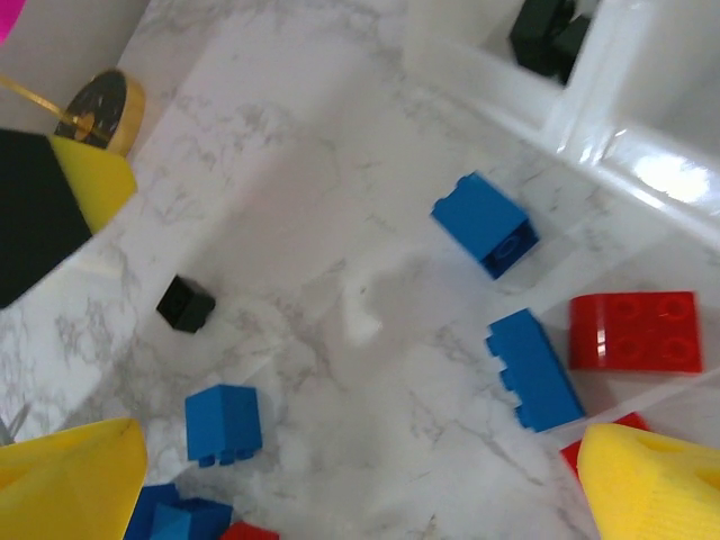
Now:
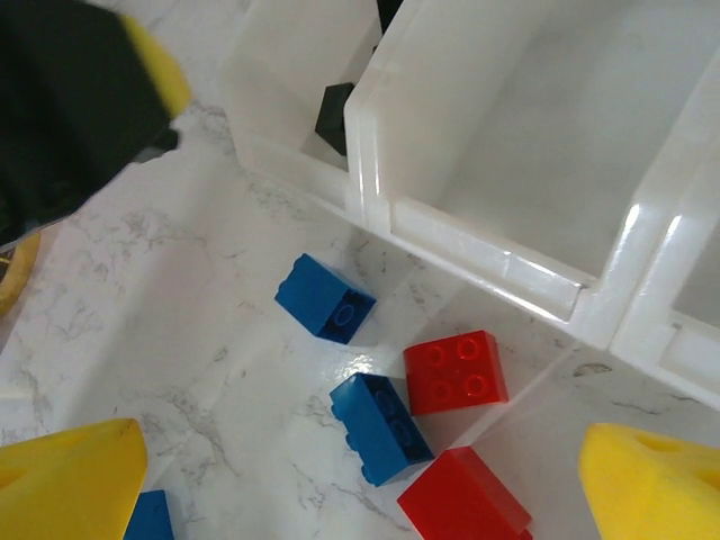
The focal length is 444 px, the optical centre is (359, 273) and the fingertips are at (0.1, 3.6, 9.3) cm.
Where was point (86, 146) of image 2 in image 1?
out of view
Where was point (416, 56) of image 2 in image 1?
out of view
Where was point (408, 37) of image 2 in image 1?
out of view
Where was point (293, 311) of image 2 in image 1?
[454, 231]
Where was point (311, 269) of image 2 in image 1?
[480, 190]
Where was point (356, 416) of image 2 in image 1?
[520, 354]
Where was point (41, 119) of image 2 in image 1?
out of view
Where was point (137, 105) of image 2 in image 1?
out of view
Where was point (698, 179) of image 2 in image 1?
out of view
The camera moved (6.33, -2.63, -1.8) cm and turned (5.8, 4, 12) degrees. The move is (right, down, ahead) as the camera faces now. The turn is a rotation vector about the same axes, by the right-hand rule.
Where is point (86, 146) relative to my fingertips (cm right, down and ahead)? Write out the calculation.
Same point in image 1: out of view, so can't triangulate
Depth by eye ≈ 13.0 cm
Right of the camera = (x - centre x) × depth / focal length = (86 - 359) × 13.0 / 444 = -8.0 cm
Down from the camera = (y - centre y) × depth / focal length = (146 - 273) × 13.0 / 444 = -3.7 cm
From the fingertips = (right, down, depth) - fingertips = (-8.0, -3.7, 13.0) - (0.1, 3.6, 9.3) = (-8.1, -7.3, 3.7) cm
Between the fingers? no
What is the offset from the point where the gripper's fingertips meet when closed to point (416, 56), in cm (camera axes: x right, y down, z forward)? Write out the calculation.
Same point in image 1: out of view, so can't triangulate
Depth by eye ≈ 18.6 cm
Right of the camera = (x - centre x) × depth / focal length = (416 - 359) × 18.6 / 444 = 2.4 cm
Down from the camera = (y - centre y) × depth / focal length = (56 - 273) × 18.6 / 444 = -9.1 cm
From the fingertips = (right, down, depth) - fingertips = (2.4, -9.1, 18.6) - (0.1, 3.6, 9.3) = (2.3, -12.7, 9.3) cm
Between the fingers? no
